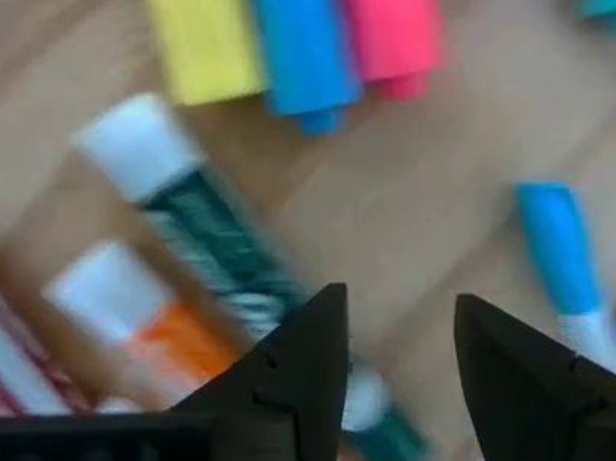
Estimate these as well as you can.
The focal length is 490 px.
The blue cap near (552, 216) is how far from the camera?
Looking through the camera, the blue cap near (552, 216) is about 12.1 cm away.

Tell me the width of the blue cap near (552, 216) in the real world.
A gripper closing on the blue cap near (552, 216) needs an opening of about 1.4 cm.

